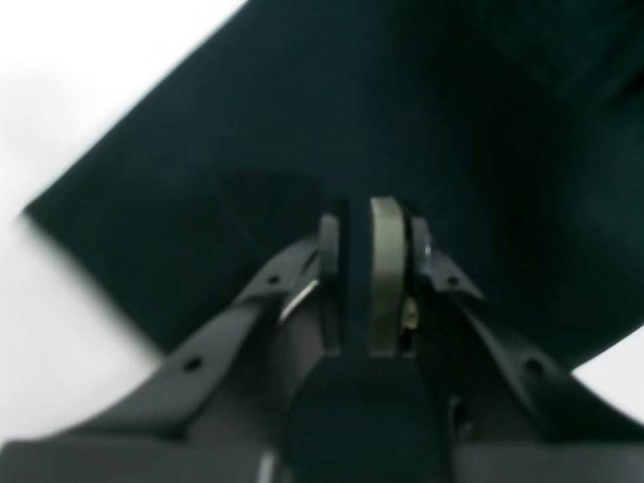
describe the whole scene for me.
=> a dark gripper with two fingers reaches up from the bottom of the view. beyond it is a big, blurry dark thing that looks like cloth, lying on a pale surface. the pale surface shows around the edges, mostly on the left.
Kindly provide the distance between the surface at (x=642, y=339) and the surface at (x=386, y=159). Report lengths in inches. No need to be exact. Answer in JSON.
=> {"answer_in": 6}
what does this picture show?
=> a close view of a two-fingered gripper over a dark, cloth-like thing on a white surface.
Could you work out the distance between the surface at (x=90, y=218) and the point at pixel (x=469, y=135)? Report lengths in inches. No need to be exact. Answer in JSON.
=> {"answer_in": 7}
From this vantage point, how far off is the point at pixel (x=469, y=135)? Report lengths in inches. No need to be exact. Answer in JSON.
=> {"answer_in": 6}
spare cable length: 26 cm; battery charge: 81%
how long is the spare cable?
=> 26 cm
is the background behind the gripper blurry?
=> yes, it's quite out of focus.
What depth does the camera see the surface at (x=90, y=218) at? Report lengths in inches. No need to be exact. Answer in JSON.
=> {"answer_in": 7}
